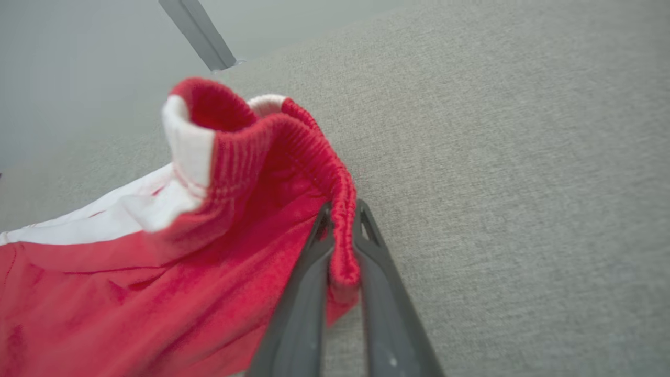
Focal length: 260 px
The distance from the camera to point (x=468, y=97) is seventeen centimetres.
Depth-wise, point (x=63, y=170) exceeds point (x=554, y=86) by twelve centimetres.
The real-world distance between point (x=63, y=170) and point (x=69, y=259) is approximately eighteen centimetres.
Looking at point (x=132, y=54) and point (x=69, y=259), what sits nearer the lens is point (x=69, y=259).
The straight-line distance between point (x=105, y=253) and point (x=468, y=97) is twenty-six centimetres.
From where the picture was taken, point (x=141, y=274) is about fifteen centimetres away.
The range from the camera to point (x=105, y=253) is sixteen centimetres.
